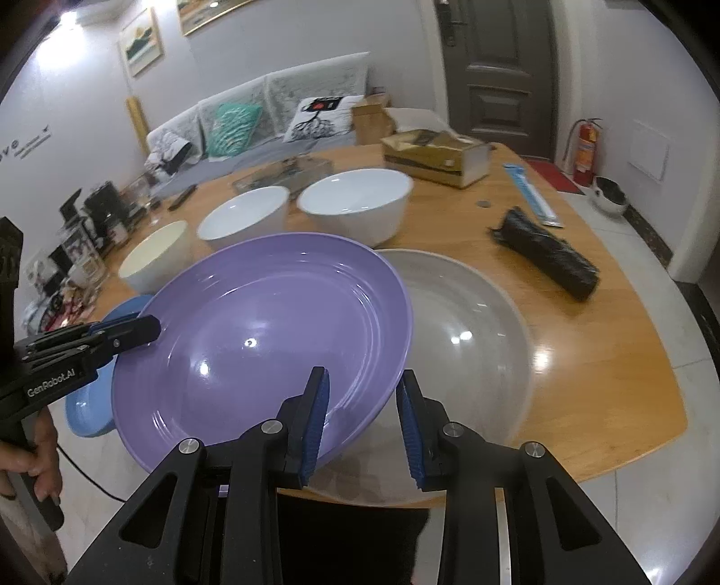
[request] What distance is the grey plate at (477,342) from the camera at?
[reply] 18.2 cm
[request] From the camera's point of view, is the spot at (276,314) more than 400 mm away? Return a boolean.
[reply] false
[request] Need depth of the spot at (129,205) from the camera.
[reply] 62.9 cm
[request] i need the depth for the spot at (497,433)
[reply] 12.8 cm
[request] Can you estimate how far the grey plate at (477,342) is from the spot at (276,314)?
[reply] 14.5 cm
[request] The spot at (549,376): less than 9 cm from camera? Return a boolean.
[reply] false
